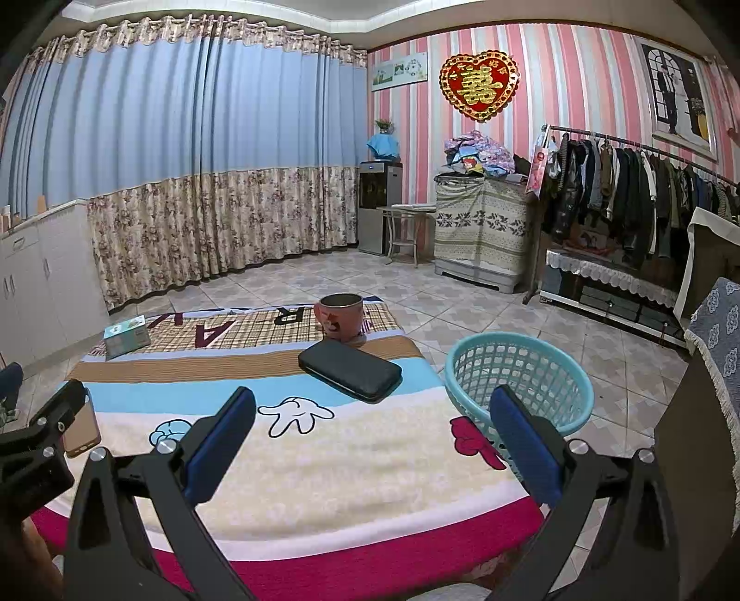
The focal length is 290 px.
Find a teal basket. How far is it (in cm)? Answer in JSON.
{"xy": [548, 380], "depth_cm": 44.2}
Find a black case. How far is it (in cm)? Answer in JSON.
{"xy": [366, 376], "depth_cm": 39.6}
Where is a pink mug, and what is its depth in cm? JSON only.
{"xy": [337, 314], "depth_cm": 48.4}
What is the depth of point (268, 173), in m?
2.412
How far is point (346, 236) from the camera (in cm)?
325.2
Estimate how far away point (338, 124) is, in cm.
269.8
